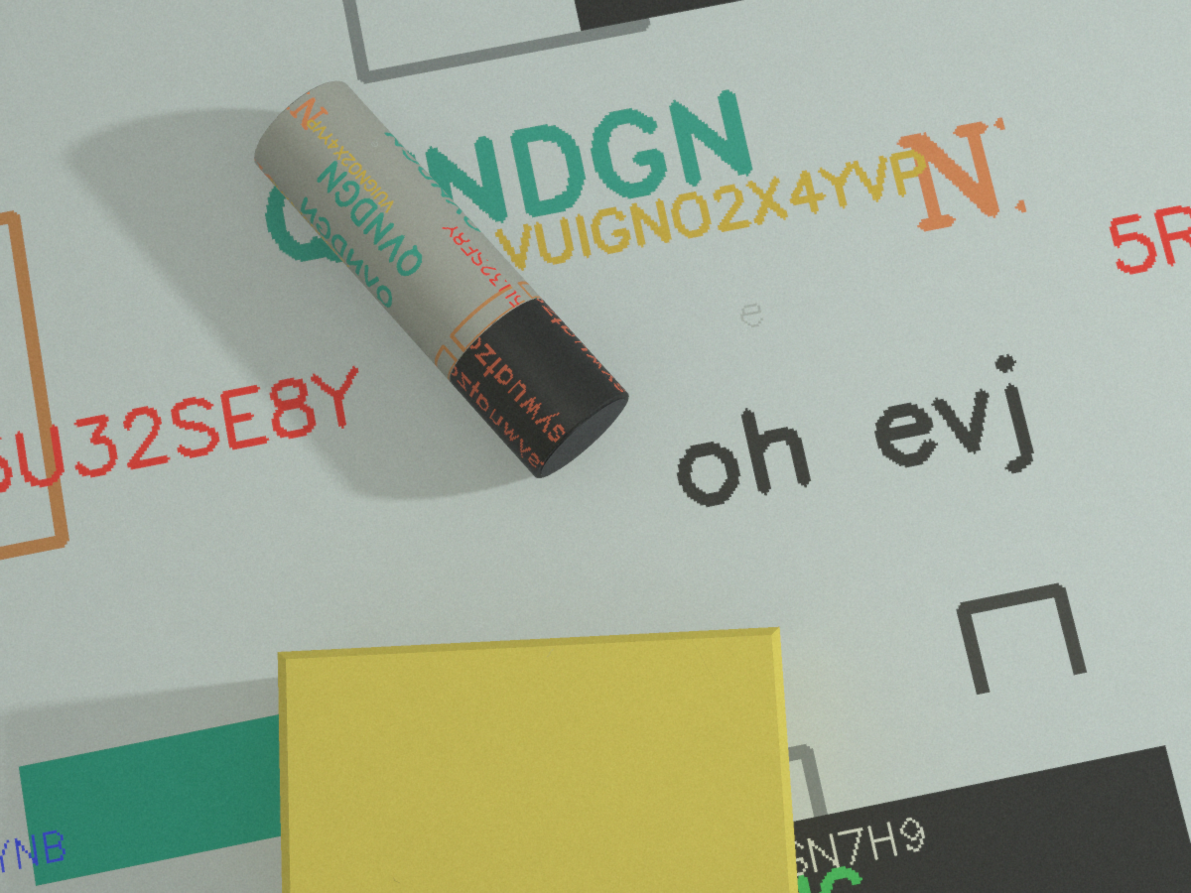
Q: the depth at the surface at <455, 792>? A rough figure will do.
A: 324 mm.
Q: How far from the camera would you say the battery seen at <440, 278> is? A rough figure will do.
A: 346 mm.
Q: The surface at <683, 666> is how far from the camera? A rough figure will do.
A: 328 mm.
